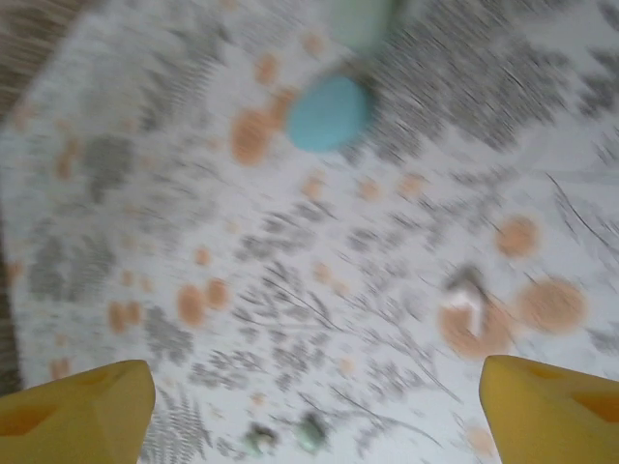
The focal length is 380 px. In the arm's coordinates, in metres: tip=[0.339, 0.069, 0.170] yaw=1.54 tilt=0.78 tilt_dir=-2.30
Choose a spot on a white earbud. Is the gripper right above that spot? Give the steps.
White earbud: pixel (467, 295)
Going straight down, the gripper lands at: (475, 298)
Offset right in the image ≈ -0.004 m
Offset up in the image ≈ 0.002 m
Image right, in the arm's axes = (cos(yaw), sin(yaw)) = (cos(1.54), sin(1.54)) = (0.031, 1.000)
Image up, in the arm's axes = (-sin(yaw), cos(yaw)) = (-1.000, 0.031)
Move = offset right · image right + offset up · image up = -0.004 · (0.031, 1.000) + 0.002 · (-1.000, 0.031) = (-0.002, -0.004) m
Target = tip + move = (0.339, 0.069) + (-0.002, -0.004) = (0.337, 0.065) m
Distance to move = √((-0.002)² + (-0.004)²) = 0.004 m
Lined up (within 0.02 m)? 0.004 < 0.02, so yes
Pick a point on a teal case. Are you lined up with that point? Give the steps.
Teal case: pixel (329, 111)
Going straight down, the gripper lands at: (475, 298)
Offset right in the image ≈ -0.077 m
Offset up in the image ≈ 0.117 m
Image right, in the arm's axes = (cos(yaw), sin(yaw)) = (cos(1.54), sin(1.54)) = (0.031, 1.000)
Image up, in the arm's axes = (-sin(yaw), cos(yaw)) = (-1.000, 0.031)
Move = offset right · image right + offset up · image up = -0.077 · (0.031, 1.000) + 0.117 · (-1.000, 0.031) = (-0.119, -0.073) m
Target = tip + move = (0.339, 0.069) + (-0.119, -0.073) = (0.220, -0.004) m
Distance to move = √((-0.119)² + (-0.073)²) = 0.140 m
Lined up (within 0.02 m)? 0.140 ≥ 0.02, so no
